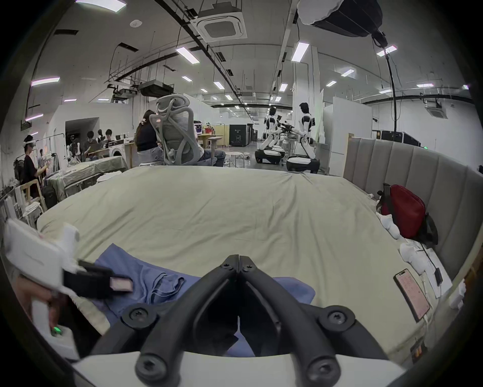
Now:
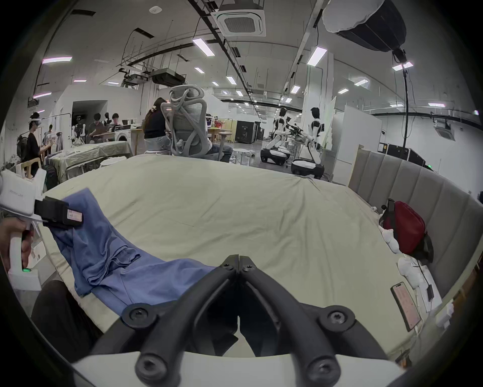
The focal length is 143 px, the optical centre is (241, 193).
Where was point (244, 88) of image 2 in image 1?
[233, 91]
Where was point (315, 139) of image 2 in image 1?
[307, 134]
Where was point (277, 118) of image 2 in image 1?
[267, 118]
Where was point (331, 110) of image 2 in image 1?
[320, 104]
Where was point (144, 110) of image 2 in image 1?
[135, 124]
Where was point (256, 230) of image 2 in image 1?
[244, 228]
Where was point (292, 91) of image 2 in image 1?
[280, 90]
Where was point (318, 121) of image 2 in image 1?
[308, 116]
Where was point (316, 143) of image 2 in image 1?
[308, 138]
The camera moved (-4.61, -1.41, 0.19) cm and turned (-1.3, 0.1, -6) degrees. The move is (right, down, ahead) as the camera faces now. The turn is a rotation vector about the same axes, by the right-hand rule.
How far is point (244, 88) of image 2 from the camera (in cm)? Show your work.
Same point in image 1: (233, 91)
Lens distortion: too large to triangulate
Estimated depth ≈ 630.6 cm
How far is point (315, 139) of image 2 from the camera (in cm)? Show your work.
Same point in image 1: (307, 134)
Lens distortion: too large to triangulate
Estimated depth ≈ 251.6 cm
